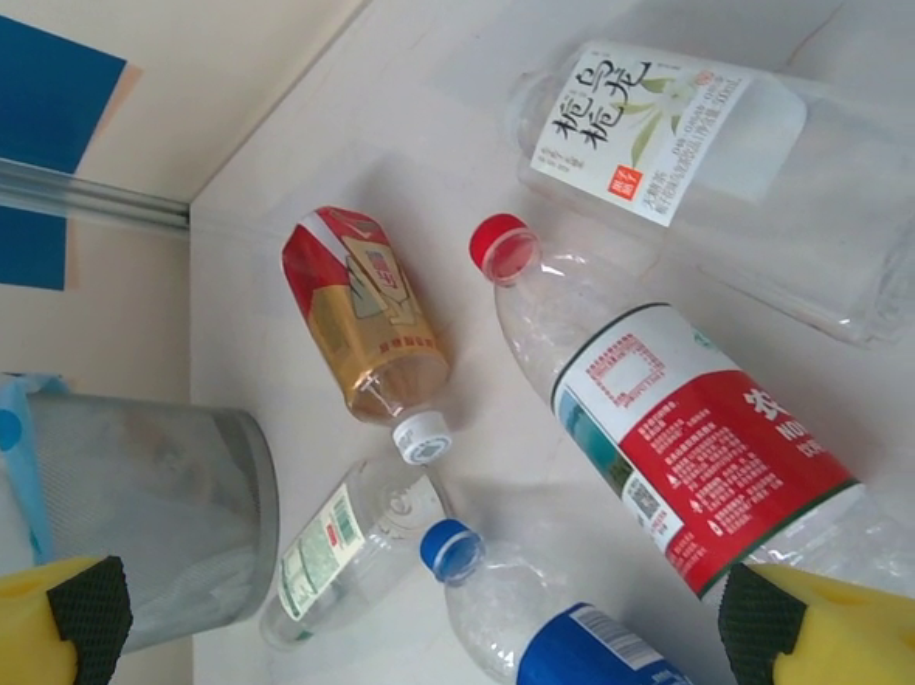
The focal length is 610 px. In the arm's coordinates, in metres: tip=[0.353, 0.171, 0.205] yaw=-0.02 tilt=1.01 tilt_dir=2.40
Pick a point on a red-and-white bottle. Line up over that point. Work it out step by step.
Red-and-white bottle: pixel (720, 473)
Where the gripper would land: (776, 522)
Gap right in the image: about -0.015 m
Gap up in the image: about 0.014 m
Image right, in the arm's axes = (cos(yaw), sin(yaw)) = (cos(-0.02), sin(-0.02)) = (1.000, -0.020)
Image up, in the arm's axes = (-sin(yaw), cos(yaw)) = (0.020, 1.000)
Move = gap right * image right + gap up * image up = -0.015 * (1.000, -0.020) + 0.014 * (0.020, 1.000) = (-0.015, 0.014) m
Target = tip + move = (0.353, 0.171) + (-0.015, 0.014) = (0.338, 0.185) m
Length of the move = sqrt((-0.015)^2 + 0.014^2) = 0.021 m
Lined up before the move (within 0.02 m)? 0.021 >= 0.02, so no
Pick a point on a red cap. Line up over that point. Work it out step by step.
Red cap: pixel (497, 225)
Where the gripper would land: (776, 522)
Gap right in the image: about -0.124 m
Gap up in the image: about 0.130 m
Image right, in the arm's axes = (cos(yaw), sin(yaw)) = (cos(-0.02), sin(-0.02)) = (1.000, -0.020)
Image up, in the arm's axes = (-sin(yaw), cos(yaw)) = (0.020, 1.000)
Move = gap right * image right + gap up * image up = -0.124 * (1.000, -0.020) + 0.130 * (0.020, 1.000) = (-0.121, 0.132) m
Target = tip + move = (0.353, 0.171) + (-0.121, 0.132) = (0.232, 0.303) m
Length of the move = sqrt((-0.121)^2 + 0.132^2) = 0.179 m
Lined up before the move (within 0.02 m)? 0.179 >= 0.02, so no
